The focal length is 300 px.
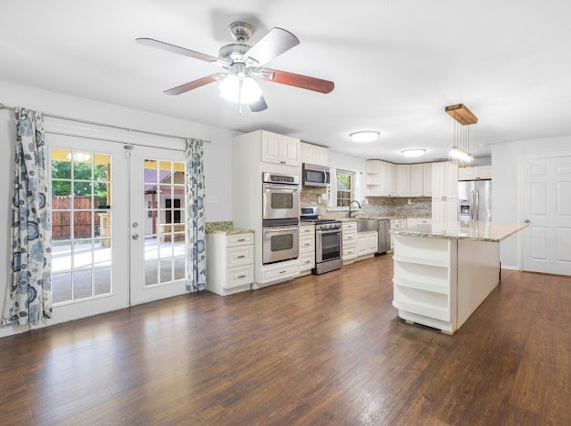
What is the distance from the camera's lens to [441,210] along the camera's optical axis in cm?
706

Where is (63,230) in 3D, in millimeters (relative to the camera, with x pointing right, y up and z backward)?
(-2344, -187, -3176)

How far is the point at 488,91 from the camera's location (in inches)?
117

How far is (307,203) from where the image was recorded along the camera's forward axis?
5.86 m

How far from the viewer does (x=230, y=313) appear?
3.34 meters

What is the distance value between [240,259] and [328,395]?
8.06 feet

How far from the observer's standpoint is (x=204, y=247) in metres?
4.11

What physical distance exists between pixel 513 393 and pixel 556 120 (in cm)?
382

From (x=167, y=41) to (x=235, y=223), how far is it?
9.32 ft

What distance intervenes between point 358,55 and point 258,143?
84.7 inches

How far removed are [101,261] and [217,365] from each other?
2.02m

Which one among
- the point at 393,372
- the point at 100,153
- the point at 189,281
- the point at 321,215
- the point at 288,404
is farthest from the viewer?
the point at 321,215

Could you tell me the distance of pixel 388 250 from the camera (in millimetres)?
7250

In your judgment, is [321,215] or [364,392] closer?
[364,392]

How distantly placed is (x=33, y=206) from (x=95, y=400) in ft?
6.58

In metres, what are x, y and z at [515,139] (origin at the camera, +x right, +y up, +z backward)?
(3.96, 1.26, -5.17)

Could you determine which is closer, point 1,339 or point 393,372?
point 393,372

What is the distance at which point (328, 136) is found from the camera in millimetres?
5035

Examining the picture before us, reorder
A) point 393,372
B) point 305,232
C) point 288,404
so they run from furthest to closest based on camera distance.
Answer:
point 305,232 → point 393,372 → point 288,404

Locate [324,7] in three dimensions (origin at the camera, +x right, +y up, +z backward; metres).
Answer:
(0.23, 1.19, -1.74)

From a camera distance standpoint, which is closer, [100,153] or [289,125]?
[100,153]

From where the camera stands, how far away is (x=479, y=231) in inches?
116

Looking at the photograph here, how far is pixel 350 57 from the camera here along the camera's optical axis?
2.33 metres
